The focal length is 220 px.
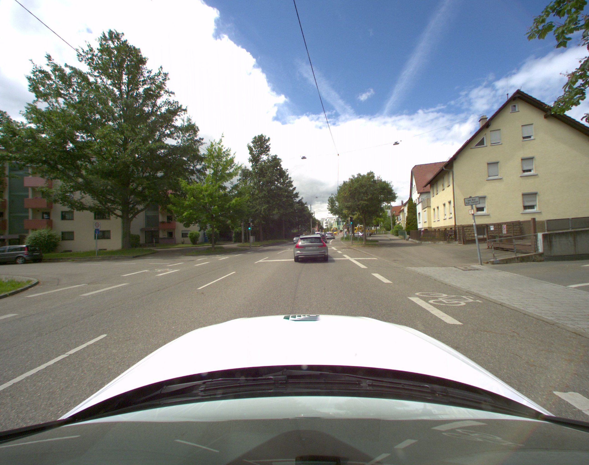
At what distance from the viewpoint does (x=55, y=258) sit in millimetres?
19926

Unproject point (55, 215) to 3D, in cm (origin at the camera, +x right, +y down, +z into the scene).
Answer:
(-3244, -209, 2939)

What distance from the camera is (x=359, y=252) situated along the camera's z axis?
16165 millimetres

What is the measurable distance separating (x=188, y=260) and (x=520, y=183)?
27394 mm

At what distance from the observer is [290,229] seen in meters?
60.0

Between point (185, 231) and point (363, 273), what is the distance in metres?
37.3

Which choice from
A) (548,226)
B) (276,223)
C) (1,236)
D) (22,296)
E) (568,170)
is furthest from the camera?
(276,223)

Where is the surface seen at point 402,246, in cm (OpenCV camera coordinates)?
(930, 137, 1973)

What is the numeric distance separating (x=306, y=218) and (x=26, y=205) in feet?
152

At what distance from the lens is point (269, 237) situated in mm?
49168

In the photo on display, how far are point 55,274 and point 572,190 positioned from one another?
34.6m

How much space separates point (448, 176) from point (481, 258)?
14754 millimetres

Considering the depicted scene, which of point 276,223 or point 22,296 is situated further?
point 276,223

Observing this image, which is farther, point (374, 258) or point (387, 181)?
point (387, 181)

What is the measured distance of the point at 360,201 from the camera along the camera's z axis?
20.2m

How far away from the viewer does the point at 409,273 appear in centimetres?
820

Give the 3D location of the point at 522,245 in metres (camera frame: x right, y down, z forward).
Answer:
(10.00, 0.62, 9.84)

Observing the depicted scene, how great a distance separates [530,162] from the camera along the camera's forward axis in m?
18.5

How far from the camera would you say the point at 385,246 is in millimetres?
20861

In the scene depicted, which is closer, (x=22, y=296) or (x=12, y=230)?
(x=22, y=296)

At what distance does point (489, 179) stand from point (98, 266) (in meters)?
30.3

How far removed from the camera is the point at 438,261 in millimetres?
10563

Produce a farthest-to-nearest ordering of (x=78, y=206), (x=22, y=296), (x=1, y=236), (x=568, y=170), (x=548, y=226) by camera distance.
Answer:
(x=1, y=236)
(x=78, y=206)
(x=568, y=170)
(x=548, y=226)
(x=22, y=296)
